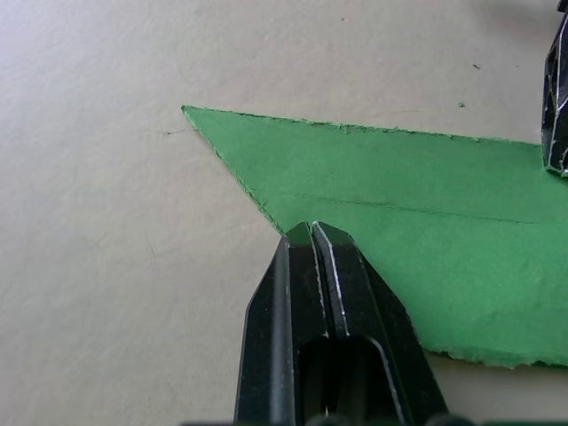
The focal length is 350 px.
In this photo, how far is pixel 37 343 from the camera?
92mm

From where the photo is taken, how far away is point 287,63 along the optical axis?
5.62 inches

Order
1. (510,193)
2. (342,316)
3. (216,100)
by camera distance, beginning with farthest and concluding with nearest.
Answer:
(216,100) → (510,193) → (342,316)

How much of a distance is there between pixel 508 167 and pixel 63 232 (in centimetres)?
14.5

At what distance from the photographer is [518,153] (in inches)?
4.64

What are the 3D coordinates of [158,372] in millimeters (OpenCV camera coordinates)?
(-32, 41, 88)

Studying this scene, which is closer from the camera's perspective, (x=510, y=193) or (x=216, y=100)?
(x=510, y=193)

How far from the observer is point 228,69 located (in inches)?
5.60

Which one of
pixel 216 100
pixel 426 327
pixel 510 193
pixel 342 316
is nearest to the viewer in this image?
pixel 342 316

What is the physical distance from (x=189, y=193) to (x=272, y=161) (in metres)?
0.029

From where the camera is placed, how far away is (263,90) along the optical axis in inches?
5.32

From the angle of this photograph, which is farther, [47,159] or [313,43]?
[313,43]

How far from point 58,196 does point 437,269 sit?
121 mm

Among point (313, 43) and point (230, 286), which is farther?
point (313, 43)

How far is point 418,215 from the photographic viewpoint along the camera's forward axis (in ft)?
0.345

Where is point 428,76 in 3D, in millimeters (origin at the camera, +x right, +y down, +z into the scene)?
(57, -54, 138)

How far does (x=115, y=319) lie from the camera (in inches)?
3.74

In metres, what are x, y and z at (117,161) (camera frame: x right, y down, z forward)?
(-0.058, -0.018, 0.122)

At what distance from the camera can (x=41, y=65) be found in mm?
147

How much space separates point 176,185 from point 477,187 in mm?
97

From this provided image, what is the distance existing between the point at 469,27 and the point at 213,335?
0.162 m

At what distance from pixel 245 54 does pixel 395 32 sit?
66 millimetres

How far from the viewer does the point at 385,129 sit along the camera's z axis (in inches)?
4.85
